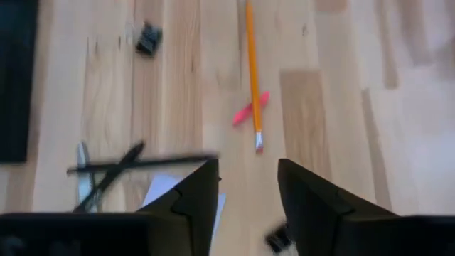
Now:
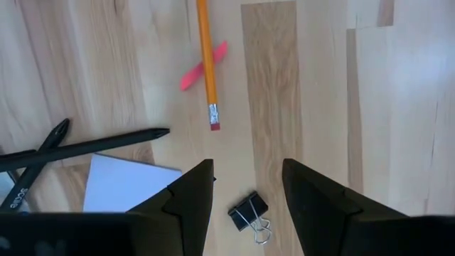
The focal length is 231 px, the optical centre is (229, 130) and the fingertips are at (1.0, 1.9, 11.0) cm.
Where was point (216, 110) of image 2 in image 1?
[261, 137]
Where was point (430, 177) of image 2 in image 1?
out of view
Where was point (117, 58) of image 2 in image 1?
[187, 103]
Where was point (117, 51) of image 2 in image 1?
[188, 98]
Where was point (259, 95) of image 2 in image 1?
[293, 134]
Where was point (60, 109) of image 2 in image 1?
[139, 136]
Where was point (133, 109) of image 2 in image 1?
[193, 139]
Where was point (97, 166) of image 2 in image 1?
[156, 184]
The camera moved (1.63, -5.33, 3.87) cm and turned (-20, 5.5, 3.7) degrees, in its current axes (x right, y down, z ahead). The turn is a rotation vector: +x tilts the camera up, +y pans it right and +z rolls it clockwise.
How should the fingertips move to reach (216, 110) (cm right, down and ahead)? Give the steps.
In image 1: (261, 137)
Lens distortion: small
Without the rotation = (261, 137) rotated by (20, -5.5, -3.7) degrees = (237, 53)
Parallax in y = 53 - 110 = -57 px
Pixels from centre = 53 - 130 = -77 px
Depth = (focal length · move down - pixels from centre · move ahead) / parallax = (231 · (-5.33) - (-77) · 3.87) / (-57) = (-1231.23 - (-297.99)) / (-57) = -933.24 / (-57) = 16.4 cm
Right of the camera = (x - centre x) · depth / focal length = (216 - 229) · 16.4 / 231 = -0.9 cm
Down from the camera = (y - centre y) · depth / focal length = (110 - 130) · 16.4 / 231 = -1.4 cm
From the fingertips = (right, down, depth) - fingertips = (-0.9, -1.4, 16.4) - (1.0, 1.9, 11.0) = (-1.9, -3.3, 5.4) cm
Is that point where the fingertips would close? no
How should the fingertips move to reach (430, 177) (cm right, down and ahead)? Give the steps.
In image 1: out of view, so can't triangulate
Depth ≈ 23.2 cm
Right of the camera ≈ 20.5 cm
Down from the camera ≈ 4.8 cm
From the fingertips = (right, down, depth) - fingertips = (20.5, 4.8, 23.2) - (1.0, 1.9, 11.0) = (19.5, 2.9, 12.2) cm
Is that point where the fingertips would close? no
